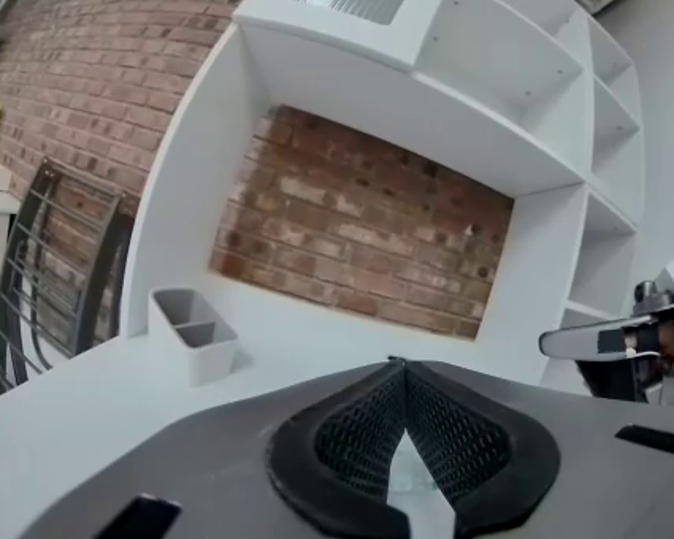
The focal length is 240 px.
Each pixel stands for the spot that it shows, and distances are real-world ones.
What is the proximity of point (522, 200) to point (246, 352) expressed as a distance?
0.720 m

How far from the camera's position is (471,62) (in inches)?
17.41

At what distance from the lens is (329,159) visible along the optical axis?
59.0 centimetres

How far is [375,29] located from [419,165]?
393 mm

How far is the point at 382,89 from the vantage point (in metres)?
0.334

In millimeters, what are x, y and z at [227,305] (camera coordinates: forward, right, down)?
(546, -248, 82)

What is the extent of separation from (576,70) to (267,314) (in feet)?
3.142

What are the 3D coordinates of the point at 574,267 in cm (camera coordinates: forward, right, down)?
(31.4, 44.1, 0.7)

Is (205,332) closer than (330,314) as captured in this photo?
Yes

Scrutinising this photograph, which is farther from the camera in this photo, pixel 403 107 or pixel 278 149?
pixel 278 149

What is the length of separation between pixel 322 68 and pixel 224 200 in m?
0.340

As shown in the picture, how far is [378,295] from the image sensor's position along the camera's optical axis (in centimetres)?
63.8

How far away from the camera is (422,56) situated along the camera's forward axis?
47.9 cm

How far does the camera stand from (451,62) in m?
0.476

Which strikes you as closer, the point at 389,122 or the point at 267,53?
the point at 267,53

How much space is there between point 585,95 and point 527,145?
276 millimetres

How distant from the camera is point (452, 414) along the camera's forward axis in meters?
0.073

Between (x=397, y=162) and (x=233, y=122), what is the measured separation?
1.329 ft

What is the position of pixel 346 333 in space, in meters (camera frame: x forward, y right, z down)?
(0.557, 0.019, 0.149)

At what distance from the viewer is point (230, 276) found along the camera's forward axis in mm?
625

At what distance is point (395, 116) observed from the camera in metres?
0.401
